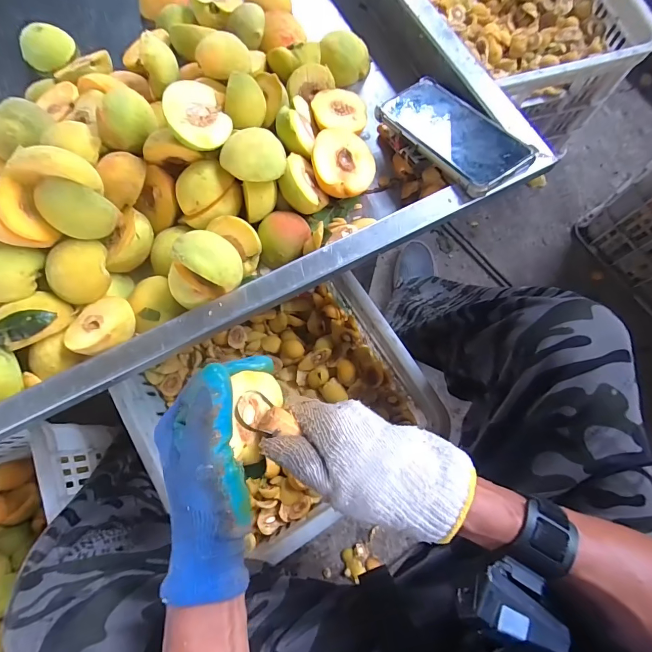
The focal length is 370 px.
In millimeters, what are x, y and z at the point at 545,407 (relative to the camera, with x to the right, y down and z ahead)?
(186, 69, 318)

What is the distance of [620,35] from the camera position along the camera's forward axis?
0.658 metres

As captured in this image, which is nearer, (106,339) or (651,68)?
(106,339)

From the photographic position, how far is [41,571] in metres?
0.296

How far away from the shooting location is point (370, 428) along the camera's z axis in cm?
26.7

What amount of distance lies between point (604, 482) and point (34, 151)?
522 mm

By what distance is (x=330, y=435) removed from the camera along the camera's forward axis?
0.258m

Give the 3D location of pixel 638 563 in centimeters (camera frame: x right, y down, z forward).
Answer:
(20.3, 15.5, 24.3)

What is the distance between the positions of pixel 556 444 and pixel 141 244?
417mm

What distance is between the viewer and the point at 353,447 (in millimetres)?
256

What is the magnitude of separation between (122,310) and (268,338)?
0.292 m

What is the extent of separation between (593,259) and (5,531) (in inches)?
47.89

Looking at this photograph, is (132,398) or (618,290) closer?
(132,398)

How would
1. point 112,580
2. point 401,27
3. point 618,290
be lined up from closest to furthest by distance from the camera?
point 112,580 → point 401,27 → point 618,290

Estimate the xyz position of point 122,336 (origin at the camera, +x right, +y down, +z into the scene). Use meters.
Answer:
(-0.183, 0.010, 0.337)

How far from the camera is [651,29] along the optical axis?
1.967 ft

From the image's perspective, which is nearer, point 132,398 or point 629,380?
point 629,380

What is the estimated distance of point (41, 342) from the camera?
34.5 centimetres

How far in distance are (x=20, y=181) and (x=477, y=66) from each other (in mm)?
452

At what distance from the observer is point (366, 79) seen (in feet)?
1.536

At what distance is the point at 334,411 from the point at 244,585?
0.457 ft

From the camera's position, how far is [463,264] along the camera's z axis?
826mm

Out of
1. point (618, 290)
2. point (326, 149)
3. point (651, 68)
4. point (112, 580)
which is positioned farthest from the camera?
point (651, 68)
